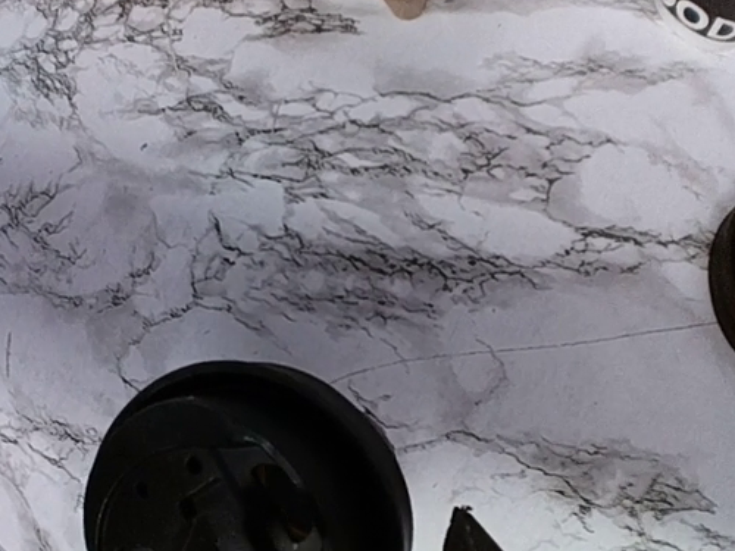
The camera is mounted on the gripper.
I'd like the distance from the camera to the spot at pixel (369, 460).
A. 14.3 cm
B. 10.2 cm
B.
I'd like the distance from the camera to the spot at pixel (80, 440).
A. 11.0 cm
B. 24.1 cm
B.
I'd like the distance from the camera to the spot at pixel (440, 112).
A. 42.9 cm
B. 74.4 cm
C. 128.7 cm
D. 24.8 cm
D.
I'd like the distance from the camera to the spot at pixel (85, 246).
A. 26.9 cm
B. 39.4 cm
A.
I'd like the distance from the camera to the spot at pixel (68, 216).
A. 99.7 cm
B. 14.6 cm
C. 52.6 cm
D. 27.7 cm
D.
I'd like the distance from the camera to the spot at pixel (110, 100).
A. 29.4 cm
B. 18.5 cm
A.
